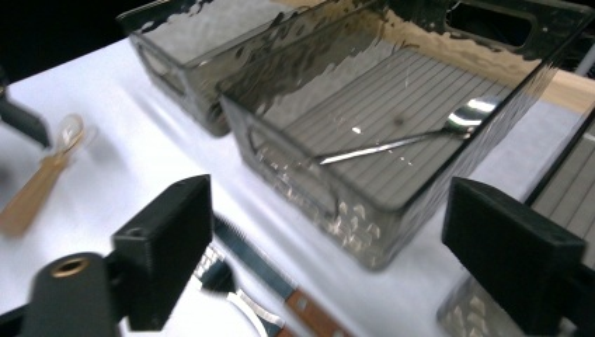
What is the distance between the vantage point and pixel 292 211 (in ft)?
0.755

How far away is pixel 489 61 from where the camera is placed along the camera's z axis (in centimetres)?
30.5

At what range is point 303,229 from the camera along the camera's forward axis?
0.220m

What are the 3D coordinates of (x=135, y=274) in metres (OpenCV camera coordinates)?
(-0.034, 0.022, 0.064)

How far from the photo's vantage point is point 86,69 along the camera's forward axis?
402 millimetres

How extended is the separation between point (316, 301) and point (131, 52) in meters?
0.416

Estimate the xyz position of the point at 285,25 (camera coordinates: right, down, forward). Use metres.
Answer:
(-0.010, -0.127, 0.269)

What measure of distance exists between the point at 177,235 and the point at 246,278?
5.42 inches

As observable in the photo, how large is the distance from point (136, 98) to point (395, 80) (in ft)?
0.945

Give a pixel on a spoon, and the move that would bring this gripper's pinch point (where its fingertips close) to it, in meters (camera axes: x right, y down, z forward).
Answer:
(413,139), offset (0.092, -0.034, 0.152)

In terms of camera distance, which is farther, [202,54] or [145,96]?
[202,54]

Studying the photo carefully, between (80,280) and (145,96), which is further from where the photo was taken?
(145,96)

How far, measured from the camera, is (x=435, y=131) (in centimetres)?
26.8

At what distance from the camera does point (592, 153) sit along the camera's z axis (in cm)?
23.7

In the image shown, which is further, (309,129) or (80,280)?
(309,129)

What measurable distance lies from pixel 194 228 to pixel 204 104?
198 millimetres

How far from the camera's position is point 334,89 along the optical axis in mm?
313

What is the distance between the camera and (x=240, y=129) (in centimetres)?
22.1
